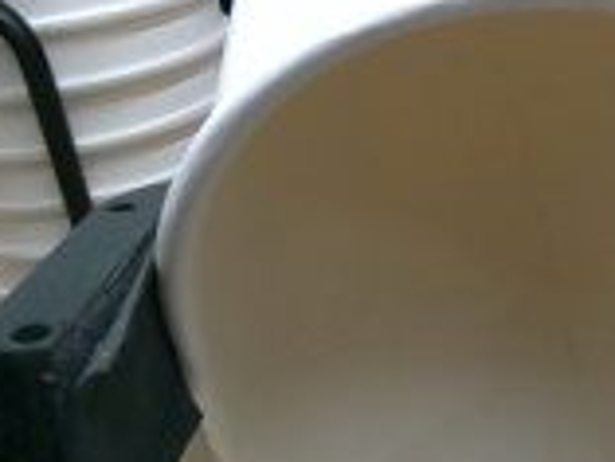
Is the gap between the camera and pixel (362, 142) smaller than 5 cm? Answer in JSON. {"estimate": false}
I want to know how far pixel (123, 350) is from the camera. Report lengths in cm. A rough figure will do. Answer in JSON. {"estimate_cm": 8}
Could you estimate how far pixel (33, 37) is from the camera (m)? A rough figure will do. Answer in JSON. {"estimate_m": 0.19}
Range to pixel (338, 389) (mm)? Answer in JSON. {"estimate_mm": 88}
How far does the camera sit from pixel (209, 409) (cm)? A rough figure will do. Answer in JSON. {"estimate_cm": 9}
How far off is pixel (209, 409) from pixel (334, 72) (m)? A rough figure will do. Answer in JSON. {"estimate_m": 0.04}
